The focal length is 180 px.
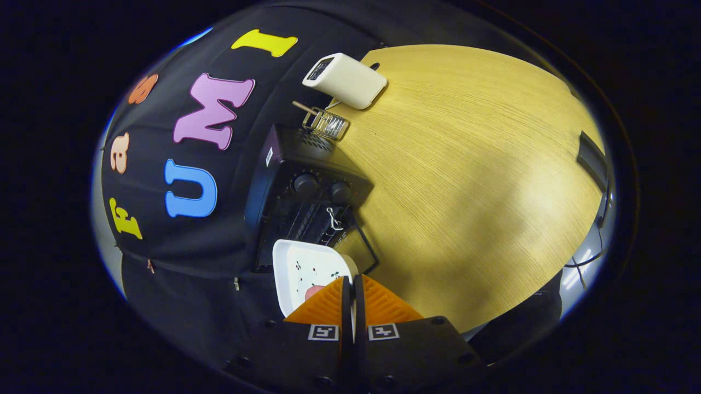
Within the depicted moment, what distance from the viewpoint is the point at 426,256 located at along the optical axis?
0.828 ft

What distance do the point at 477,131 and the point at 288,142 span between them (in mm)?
315

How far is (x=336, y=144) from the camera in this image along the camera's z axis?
0.479 m

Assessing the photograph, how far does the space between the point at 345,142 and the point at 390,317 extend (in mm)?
454

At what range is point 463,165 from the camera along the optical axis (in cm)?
22.3

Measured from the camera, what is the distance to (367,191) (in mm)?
343

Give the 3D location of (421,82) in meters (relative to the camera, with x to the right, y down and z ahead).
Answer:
(0.143, -0.300, 0.277)

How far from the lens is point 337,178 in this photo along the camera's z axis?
0.285m

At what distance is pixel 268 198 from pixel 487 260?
32.9 centimetres

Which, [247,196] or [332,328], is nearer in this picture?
[332,328]

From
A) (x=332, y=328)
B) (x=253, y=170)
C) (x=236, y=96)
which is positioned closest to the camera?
(x=332, y=328)

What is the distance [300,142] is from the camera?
317 millimetres

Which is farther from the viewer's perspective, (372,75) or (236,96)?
(236,96)

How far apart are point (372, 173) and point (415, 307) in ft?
1.002

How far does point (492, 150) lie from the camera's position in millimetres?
186

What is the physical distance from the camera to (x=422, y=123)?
279 mm

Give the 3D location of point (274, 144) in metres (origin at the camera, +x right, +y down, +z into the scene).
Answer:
(-0.141, -0.120, 0.278)

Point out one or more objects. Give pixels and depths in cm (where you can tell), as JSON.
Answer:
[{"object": "small clear ribbed glass holder", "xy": [327, 123]}, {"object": "white plate", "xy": [303, 268]}, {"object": "bent metal wire handle", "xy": [333, 217]}, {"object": "wooden stick", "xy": [304, 106], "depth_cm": 43.9}]
